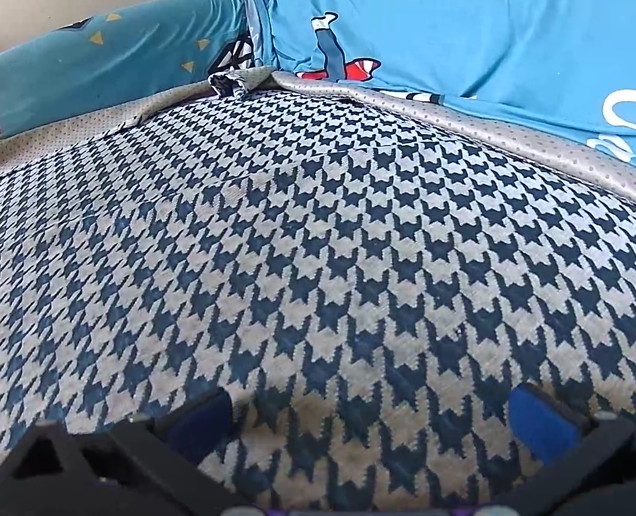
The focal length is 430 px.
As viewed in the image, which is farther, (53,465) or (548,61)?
(548,61)

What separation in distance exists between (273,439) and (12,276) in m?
0.238

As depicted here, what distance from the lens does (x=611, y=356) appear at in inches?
5.27

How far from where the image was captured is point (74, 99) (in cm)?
49.7

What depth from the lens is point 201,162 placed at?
1.152 feet

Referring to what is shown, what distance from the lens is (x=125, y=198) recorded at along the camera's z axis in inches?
12.71

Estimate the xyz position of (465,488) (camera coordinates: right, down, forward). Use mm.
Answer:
(43, 70, 111)

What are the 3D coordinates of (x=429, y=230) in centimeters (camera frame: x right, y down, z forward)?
(5.9, -1.5, 22.2)

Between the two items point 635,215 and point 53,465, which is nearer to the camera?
point 53,465

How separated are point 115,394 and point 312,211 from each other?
15.1cm

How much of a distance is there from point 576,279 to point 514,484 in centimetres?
10.7

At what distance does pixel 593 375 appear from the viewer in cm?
13.0

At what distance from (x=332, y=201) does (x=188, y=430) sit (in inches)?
7.13

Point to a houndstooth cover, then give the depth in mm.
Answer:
(330, 250), 221 mm

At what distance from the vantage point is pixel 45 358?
18.4 cm

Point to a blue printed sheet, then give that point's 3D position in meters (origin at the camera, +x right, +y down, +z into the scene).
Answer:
(533, 67), at (0.170, -0.160, 0.295)

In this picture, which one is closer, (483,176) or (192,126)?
(483,176)

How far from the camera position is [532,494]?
5.8 centimetres

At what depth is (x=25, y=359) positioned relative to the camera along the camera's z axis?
0.602ft
